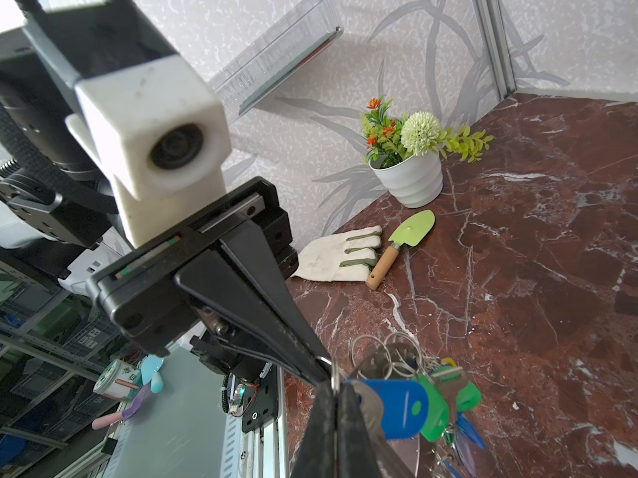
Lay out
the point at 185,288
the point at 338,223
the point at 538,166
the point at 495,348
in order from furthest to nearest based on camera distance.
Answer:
1. the point at 338,223
2. the point at 538,166
3. the point at 495,348
4. the point at 185,288

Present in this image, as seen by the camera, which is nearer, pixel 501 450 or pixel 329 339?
pixel 501 450

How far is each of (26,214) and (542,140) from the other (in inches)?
26.52

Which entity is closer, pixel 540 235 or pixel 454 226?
pixel 540 235

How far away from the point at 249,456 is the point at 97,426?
59.2 cm

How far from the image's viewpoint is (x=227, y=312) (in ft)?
0.395

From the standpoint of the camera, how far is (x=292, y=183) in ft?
2.317

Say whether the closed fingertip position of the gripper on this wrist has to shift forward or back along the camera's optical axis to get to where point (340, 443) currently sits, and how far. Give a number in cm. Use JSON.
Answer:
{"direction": "back", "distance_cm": 2.7}

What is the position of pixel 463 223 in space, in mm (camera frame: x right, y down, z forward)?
(251, -25, 452)

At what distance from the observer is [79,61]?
0.072 m

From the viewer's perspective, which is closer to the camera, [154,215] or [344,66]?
[154,215]

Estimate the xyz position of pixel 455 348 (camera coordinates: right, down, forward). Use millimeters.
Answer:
(174, 130, 332)

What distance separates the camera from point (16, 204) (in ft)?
0.638

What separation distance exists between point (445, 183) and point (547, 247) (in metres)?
0.241

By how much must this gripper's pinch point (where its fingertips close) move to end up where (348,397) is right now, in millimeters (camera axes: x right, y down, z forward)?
(5, -7, -14)

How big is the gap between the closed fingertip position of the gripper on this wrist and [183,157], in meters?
0.091

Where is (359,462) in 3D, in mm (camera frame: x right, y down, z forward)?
(9, 47, 60)

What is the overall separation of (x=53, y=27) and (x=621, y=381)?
1.351 ft

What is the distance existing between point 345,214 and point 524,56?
1.728 feet

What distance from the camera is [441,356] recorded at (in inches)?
13.27

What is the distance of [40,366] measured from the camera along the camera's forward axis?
232.8cm

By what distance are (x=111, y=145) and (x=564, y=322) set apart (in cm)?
39.8

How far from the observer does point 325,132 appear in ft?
2.162

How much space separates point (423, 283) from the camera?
16.69 inches

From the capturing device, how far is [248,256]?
0.133m

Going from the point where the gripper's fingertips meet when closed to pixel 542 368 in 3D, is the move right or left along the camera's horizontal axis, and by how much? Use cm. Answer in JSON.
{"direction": "right", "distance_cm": 22.9}

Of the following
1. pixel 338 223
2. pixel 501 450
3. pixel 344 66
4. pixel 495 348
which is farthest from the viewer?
pixel 338 223
